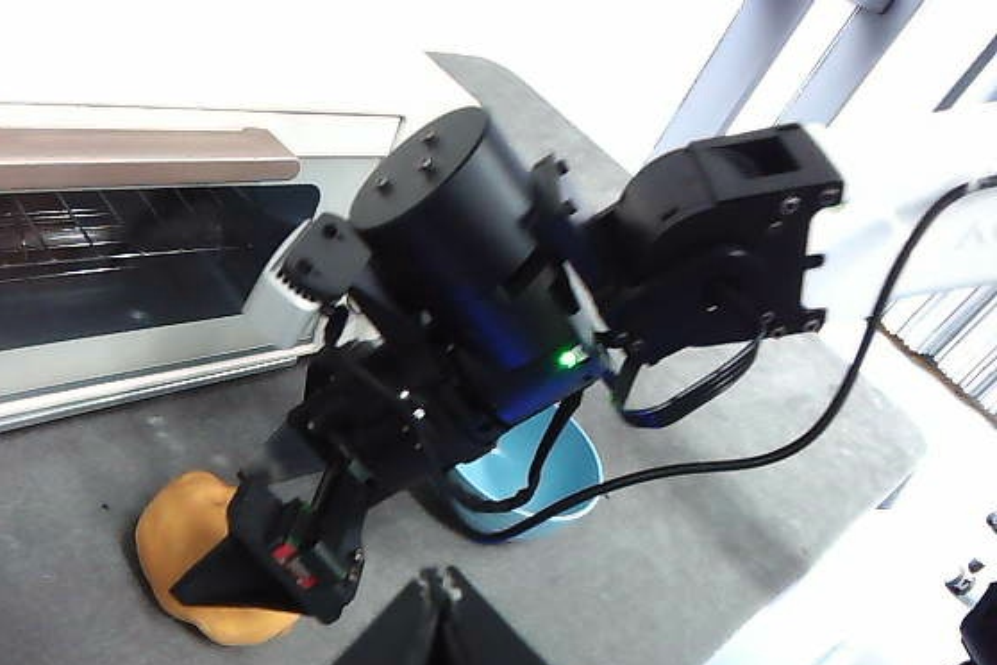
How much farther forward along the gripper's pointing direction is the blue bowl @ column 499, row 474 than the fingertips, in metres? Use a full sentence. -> Moving straight along its axis, the tool tip reaches the level of the blue bowl @ column 499, row 474 after 0.410 metres.
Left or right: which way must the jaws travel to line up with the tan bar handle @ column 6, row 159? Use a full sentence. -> The side of the gripper that the tan bar handle @ column 6, row 159 is on is the left.
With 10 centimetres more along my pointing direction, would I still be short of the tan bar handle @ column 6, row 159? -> Yes
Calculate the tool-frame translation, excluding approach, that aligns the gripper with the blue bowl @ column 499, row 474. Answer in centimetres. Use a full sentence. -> The sideways and vertical offset from the gripper's axis to the blue bowl @ column 499, row 474 is 4.1 centimetres right and 15.4 centimetres down.
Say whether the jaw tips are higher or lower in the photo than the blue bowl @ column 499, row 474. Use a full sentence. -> The jaw tips are lower in the photo.
